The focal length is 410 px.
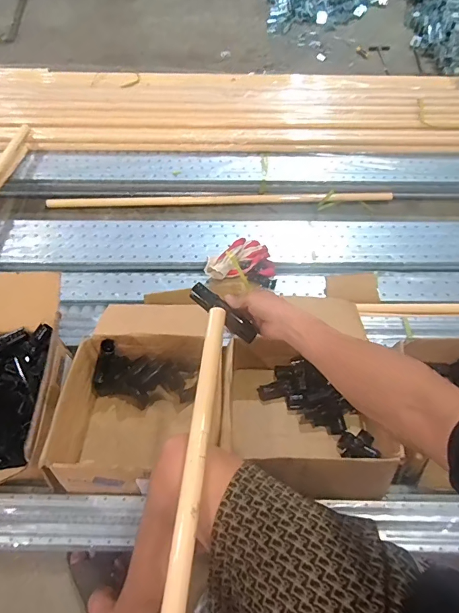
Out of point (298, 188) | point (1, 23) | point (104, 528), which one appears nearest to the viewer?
point (104, 528)

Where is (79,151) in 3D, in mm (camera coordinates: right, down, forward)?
(-510, -526, 1394)

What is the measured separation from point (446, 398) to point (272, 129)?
1.251m

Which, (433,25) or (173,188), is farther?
(433,25)

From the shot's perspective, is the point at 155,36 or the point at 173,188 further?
the point at 155,36

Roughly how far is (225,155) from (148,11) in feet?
3.887

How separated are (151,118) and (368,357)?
1.314 metres

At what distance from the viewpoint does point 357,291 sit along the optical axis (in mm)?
1141

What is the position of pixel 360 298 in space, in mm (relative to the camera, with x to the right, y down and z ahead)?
(367, -24, 1147)

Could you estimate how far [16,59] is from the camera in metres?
1.875

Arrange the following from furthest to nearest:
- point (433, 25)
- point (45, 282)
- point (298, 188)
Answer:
point (433, 25) → point (298, 188) → point (45, 282)

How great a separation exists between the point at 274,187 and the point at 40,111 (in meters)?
0.913

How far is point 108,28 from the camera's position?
1963mm

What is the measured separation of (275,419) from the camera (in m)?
0.917

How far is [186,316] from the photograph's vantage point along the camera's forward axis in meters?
0.985

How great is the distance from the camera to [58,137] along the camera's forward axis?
4.638 ft

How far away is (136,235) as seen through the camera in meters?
1.231

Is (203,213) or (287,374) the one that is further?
(203,213)

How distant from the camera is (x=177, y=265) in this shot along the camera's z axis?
3.878 feet

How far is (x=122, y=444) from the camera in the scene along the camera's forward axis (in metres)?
0.859

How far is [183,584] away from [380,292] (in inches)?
34.97

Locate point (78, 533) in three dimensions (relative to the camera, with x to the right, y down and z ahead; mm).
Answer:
(-280, 421, 759)

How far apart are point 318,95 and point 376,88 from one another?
32.9 cm
